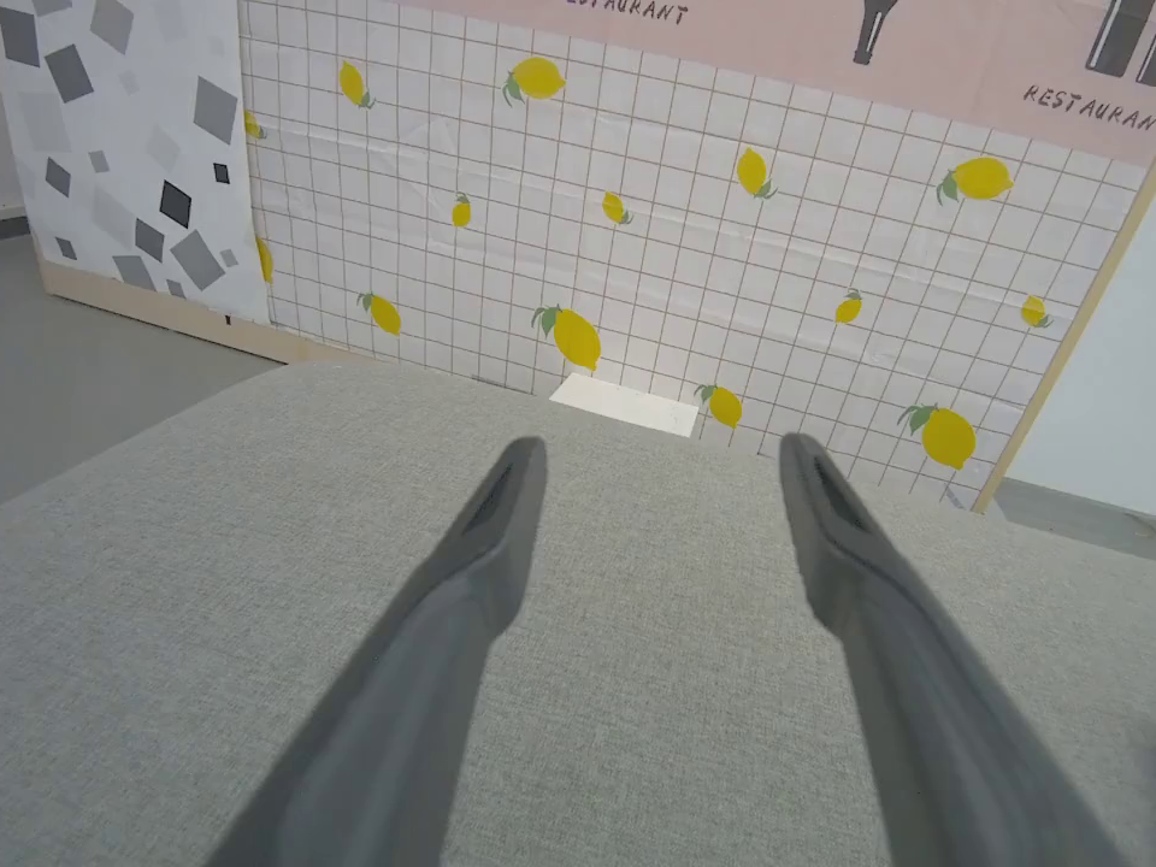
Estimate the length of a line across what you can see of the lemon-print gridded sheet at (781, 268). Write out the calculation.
Real span: about 123.7 cm
Endpoints: (263, 137), (1061, 339)
Apparent span = sqrt((1061 - 263)^2 + (339 - 137)^2) = 823 px
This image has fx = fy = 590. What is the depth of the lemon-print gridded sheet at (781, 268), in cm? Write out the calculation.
Distance from the camera = focal length * real span / apparent span = 590 * 123.7 / 823 = 88.7 cm
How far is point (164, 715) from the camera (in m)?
0.197
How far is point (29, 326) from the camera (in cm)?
113.1
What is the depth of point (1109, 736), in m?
0.254
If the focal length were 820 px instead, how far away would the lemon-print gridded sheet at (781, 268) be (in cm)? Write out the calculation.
Distance from the camera = focal length * real span / apparent span = 820 * 123.7 / 823 = 123.2 cm
